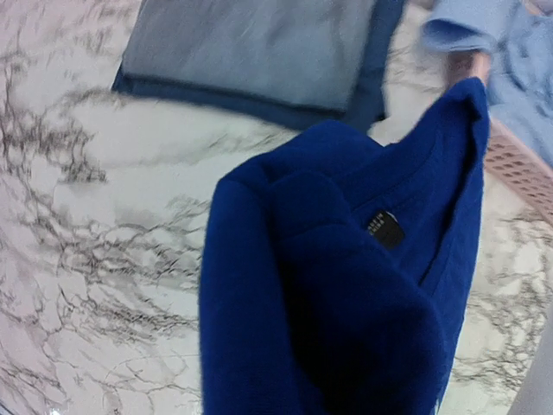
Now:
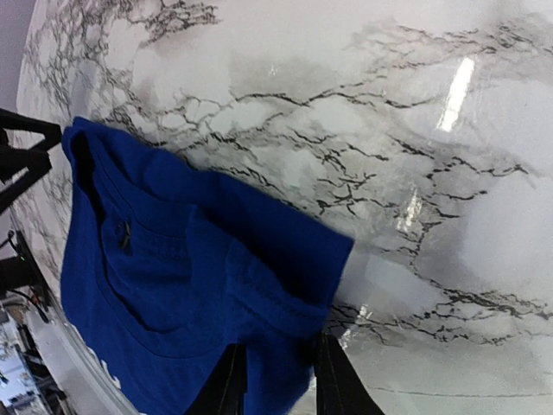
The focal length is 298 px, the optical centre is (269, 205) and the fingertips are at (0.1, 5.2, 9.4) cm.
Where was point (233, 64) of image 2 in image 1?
[116, 208]
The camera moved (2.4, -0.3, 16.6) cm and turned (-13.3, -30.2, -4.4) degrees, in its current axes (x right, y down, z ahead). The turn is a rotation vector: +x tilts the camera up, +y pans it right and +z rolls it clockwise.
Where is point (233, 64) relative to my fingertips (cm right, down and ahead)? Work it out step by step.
Same point in image 1: (116, 208)
Lens distortion: too large to triangulate
Estimated depth ≈ 13.0 cm
Right of the camera ≈ -1.7 cm
Down from the camera ≈ -6.7 cm
Offset = (right, down, depth) − fingertips = (-1.7, -6.7, 13.0) − (0.1, 5.2, 9.4) = (-1.8, -11.9, 3.6) cm
Between the fingers? no
